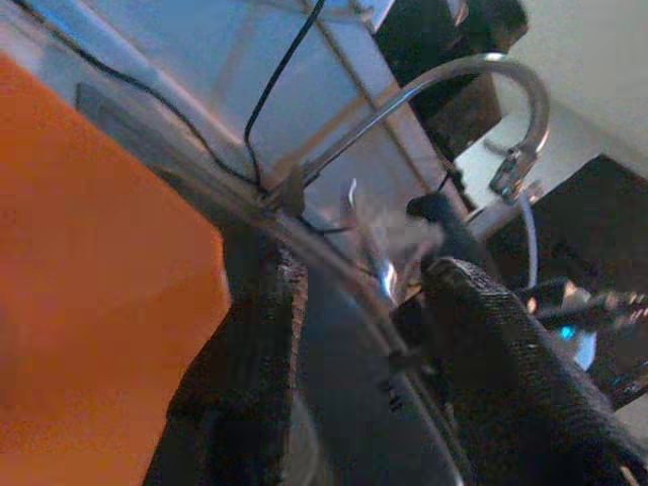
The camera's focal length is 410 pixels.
How far from the camera would you say point <279, 186> is? Measure in cm. Answer: 52.8 cm
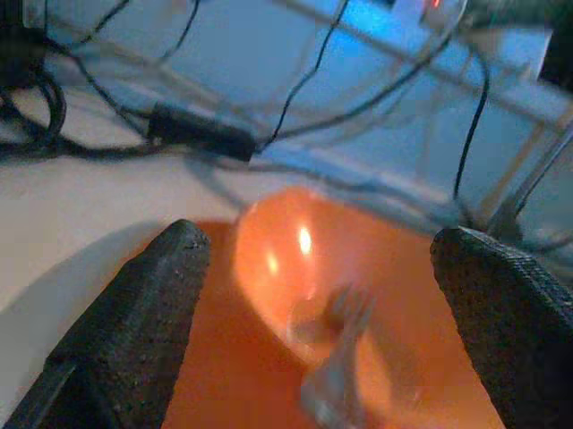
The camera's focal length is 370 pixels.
How far from the camera would you say point <176, 47> is? Measure in cm. Answer: 45.9 cm
